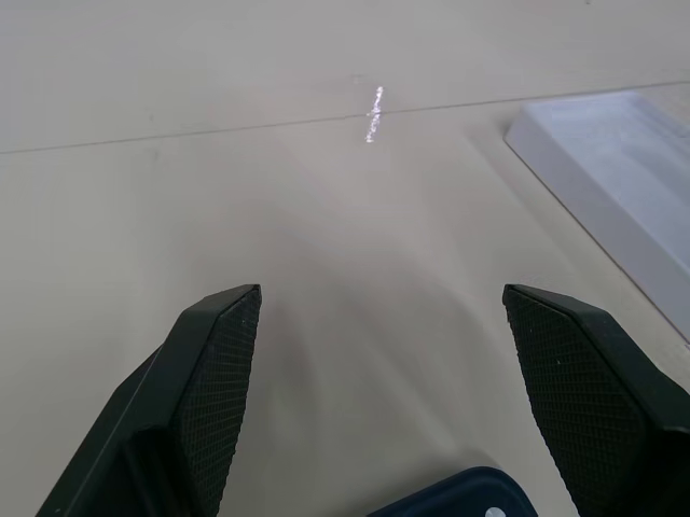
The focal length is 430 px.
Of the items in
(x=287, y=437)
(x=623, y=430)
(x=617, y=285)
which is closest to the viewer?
(x=623, y=430)

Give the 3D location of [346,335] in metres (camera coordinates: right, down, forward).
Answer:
(0.001, 0.023, 0.132)

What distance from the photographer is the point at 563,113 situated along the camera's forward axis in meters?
0.208

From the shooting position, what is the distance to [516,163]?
0.662ft

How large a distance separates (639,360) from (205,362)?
2.65 inches

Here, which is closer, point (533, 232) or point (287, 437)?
point (287, 437)

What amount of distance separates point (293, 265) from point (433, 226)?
59 mm

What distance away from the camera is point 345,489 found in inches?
4.14

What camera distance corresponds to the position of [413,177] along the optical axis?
0.185m

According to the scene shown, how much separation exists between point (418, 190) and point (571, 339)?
11.5 cm

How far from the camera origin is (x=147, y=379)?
0.205 ft

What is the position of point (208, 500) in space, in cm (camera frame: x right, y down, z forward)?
(-2.1, 3.8, 6.6)

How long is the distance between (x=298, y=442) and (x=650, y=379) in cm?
8.0

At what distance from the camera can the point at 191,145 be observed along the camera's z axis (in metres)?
0.175

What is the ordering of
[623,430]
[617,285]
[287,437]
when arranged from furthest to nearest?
1. [617,285]
2. [287,437]
3. [623,430]

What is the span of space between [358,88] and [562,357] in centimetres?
17.9

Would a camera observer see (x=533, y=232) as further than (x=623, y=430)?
Yes

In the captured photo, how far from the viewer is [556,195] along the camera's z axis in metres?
0.192

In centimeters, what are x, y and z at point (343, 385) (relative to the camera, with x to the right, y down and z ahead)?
(0.0, 3.6, 12.3)

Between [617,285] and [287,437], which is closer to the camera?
[287,437]

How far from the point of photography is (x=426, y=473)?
111 millimetres

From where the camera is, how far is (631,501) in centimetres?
6.0

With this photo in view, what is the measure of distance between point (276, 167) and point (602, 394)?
5.55 inches
